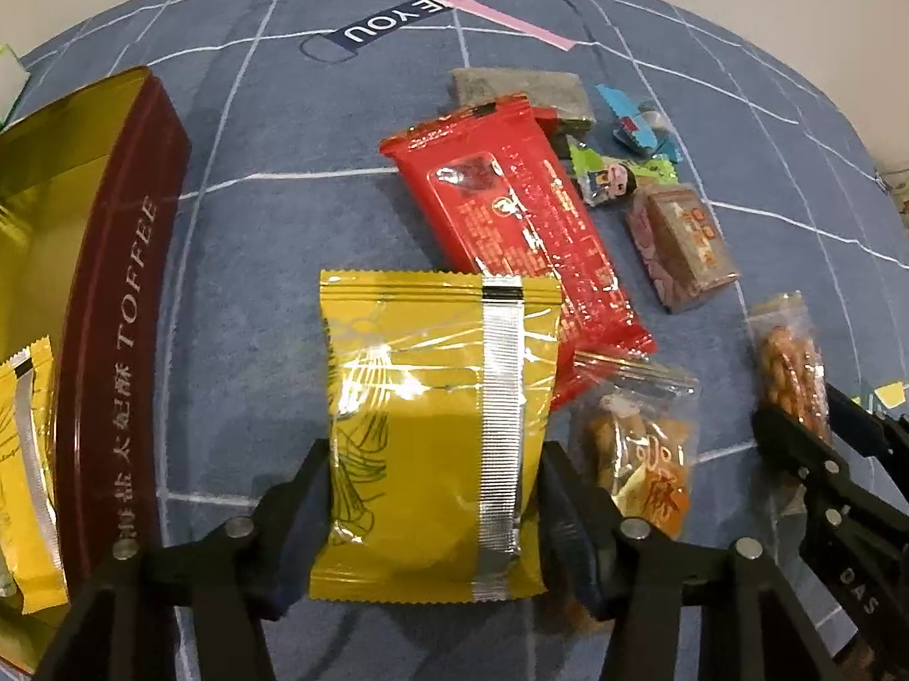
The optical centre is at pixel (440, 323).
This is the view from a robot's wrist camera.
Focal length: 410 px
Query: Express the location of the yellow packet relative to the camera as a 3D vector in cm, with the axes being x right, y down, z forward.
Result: (-0.1, 1.9, 10.3)
